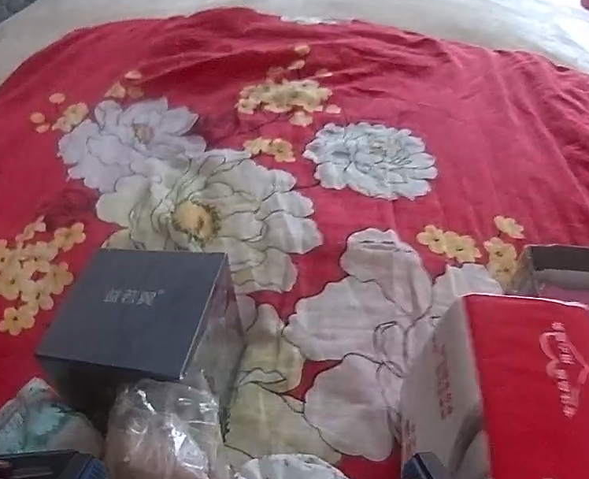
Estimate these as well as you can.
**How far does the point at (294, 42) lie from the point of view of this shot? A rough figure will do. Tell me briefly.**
Maybe 53 cm.

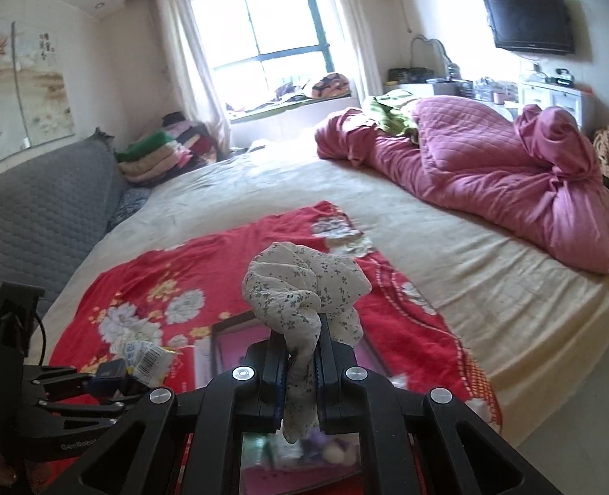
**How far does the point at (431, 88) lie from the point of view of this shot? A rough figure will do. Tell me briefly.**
Maybe 201 cm.

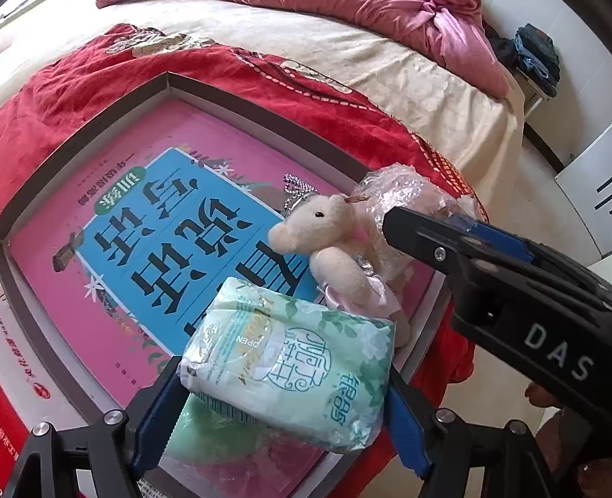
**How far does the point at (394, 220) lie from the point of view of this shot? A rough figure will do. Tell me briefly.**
Maybe 12 cm.

